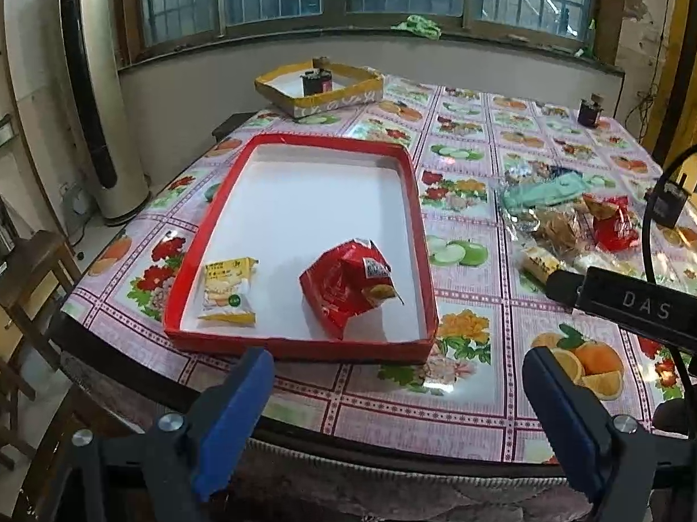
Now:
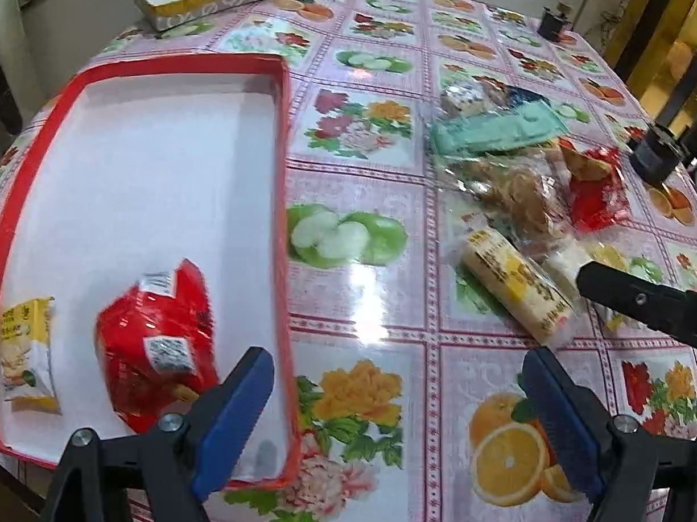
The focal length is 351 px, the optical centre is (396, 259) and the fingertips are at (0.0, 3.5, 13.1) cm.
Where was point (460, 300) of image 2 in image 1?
[522, 285]
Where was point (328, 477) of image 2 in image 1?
[445, 365]
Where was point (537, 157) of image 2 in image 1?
[568, 206]
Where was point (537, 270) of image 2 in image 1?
[569, 267]
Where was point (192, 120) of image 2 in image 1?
[345, 179]
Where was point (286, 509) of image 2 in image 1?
[418, 382]
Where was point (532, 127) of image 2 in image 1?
[566, 189]
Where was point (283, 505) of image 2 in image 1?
[416, 380]
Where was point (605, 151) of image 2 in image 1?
[615, 198]
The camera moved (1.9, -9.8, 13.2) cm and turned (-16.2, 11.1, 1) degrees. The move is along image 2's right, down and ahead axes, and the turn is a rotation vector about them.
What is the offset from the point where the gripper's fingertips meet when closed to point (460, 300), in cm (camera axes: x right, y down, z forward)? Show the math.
Same point in image 1: (522, 285)
Lens distortion: small
Without the rotation = (522, 285) rotated by (16.2, -11.1, -1) degrees = (450, 184)
Shift in y = 184 - 300 = -116 px
Pixels from centre = 184 - 259 = -75 px
Depth = (focal length × move down - pixels from centre × move ahead) / shift = (351 × (-9.8) - (-75) × 13.2) / (-116) = (-3439.8 - (-990)) / (-116) = -2449.8 / (-116) = 21.1 cm
Right of the camera = (x - centre x) × depth / focal length = (460 - 396) × 21.1 / 351 = 3.8 cm
Down from the camera = (y - centre y) × depth / focal length = (300 - 259) × 21.1 / 351 = 2.5 cm
From the fingertips = (right, down, depth) - fingertips = (3.8, 2.5, 21.1) - (0.0, 3.5, 13.1) = (3.8, -1.0, 8.0) cm
Would closing now pinch that exact spot? no
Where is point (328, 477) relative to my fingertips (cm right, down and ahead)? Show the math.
Same point in image 1: (445, 365)
Lens distortion: too large to triangulate
Depth by eye ≈ 14.0 cm
Right of the camera ≈ -3.2 cm
Down from the camera ≈ 10.3 cm
From the fingertips = (right, down, depth) - fingertips = (-3.2, 10.3, 14.0) - (0.0, 3.5, 13.1) = (-3.2, 6.8, 0.9) cm
Would closing now pinch that exact spot? no
